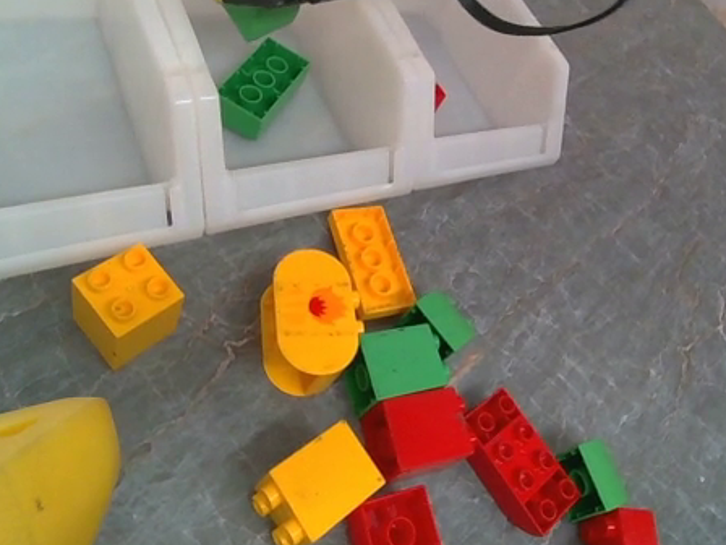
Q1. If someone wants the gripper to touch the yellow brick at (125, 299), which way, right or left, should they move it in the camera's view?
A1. left

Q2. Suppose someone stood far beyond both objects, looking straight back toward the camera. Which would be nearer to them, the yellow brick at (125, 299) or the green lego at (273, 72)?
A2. the green lego

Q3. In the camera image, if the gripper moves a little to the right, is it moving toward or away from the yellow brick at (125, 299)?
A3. away from

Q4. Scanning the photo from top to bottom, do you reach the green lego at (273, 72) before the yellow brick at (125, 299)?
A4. yes

